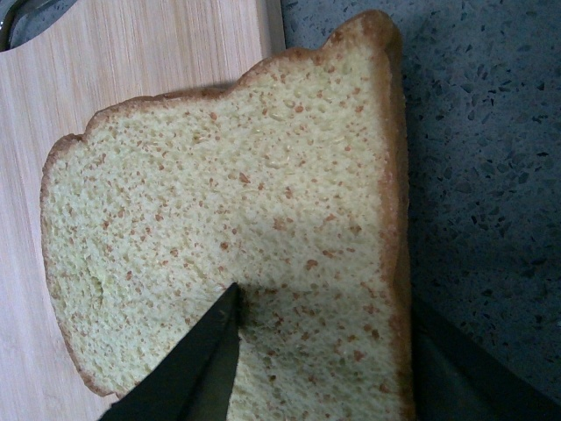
straight-line distance the surface at <152, 395> to the surface at <505, 13>: 11.5 cm
depth to the surface at <408, 287>: 8.0 cm
the surface at <47, 385> to the surface at <358, 196> dist: 21.1 cm
range to the surface at <152, 395>: 6.1 cm
depth to the surface at <47, 385>: 19.2 cm
